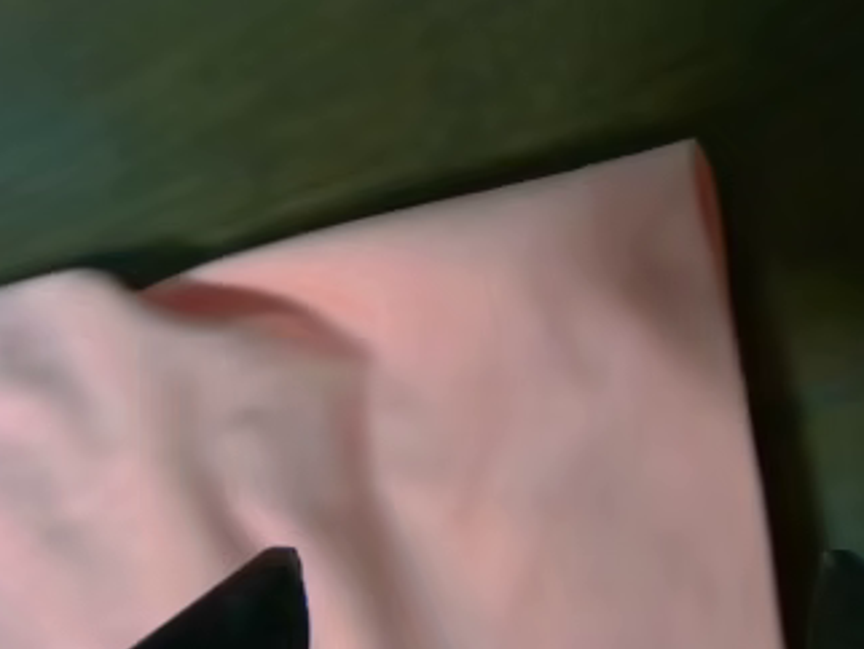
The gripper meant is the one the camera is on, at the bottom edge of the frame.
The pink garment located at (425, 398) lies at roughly 18cm from the camera.
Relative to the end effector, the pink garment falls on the left.
